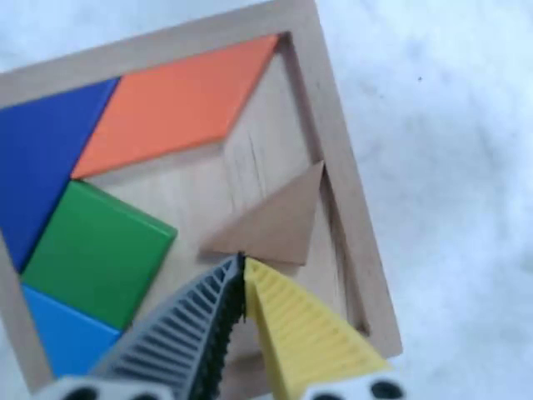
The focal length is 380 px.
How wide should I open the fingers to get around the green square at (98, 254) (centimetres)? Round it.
4cm
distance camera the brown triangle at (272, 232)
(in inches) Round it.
5in
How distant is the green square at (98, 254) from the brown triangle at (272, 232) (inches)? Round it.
2in
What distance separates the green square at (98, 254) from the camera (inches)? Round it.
5in
